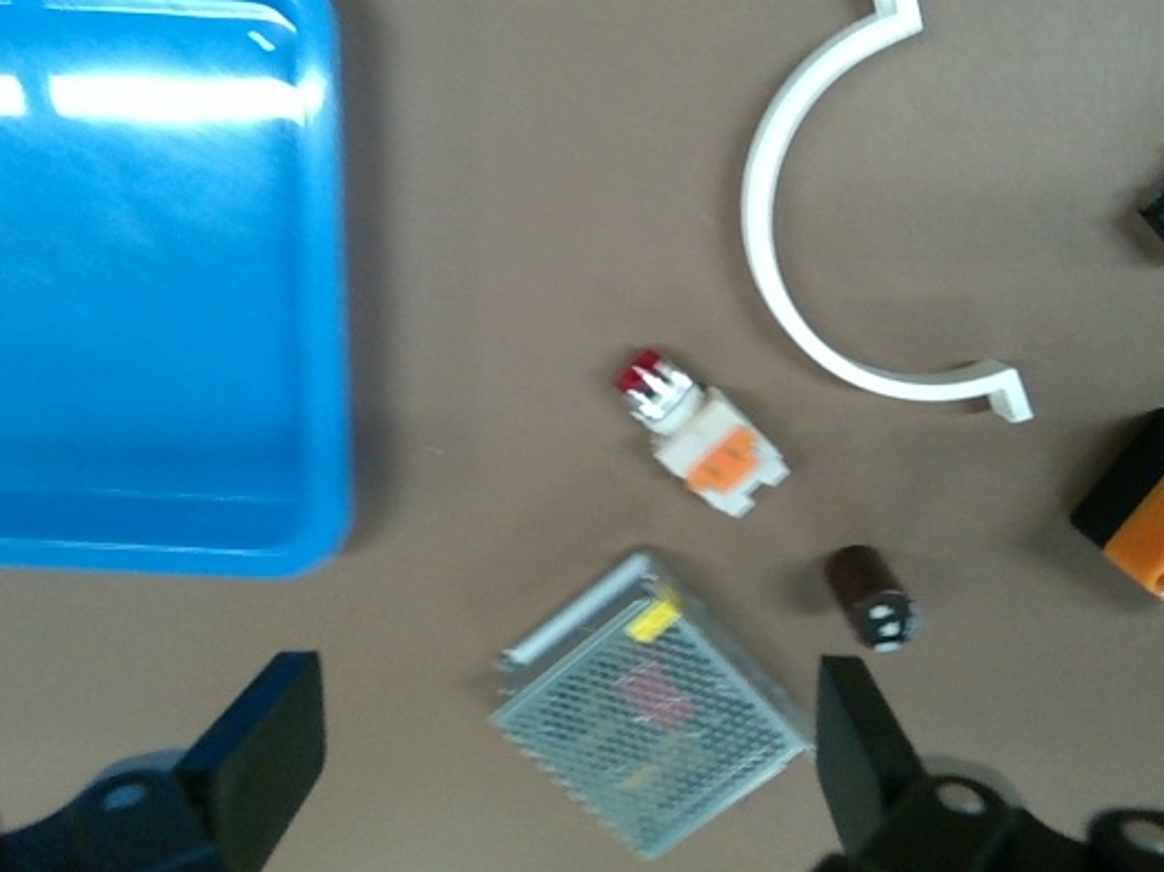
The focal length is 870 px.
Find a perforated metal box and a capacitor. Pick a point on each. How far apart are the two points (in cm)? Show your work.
Perforated metal box: at (639, 701), depth ≈ 38.8 cm
Capacitor: at (880, 612), depth ≈ 36.8 cm
Gap in the image plane ≈ 11.2 cm
Depth gap = 38.8 - 36.8 = 2.0 cm
Distance = sqrt(gap in the image plane^2 + depth gap^2) = sqrt(11.2^2 + 2.0^2) = 11.4 cm
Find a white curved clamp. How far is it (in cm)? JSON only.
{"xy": [895, 18], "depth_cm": 33.0}
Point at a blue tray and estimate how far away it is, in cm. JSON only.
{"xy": [130, 403], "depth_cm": 38.5}
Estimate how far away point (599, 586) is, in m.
0.406
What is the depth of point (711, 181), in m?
0.366
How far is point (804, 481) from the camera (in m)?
0.402
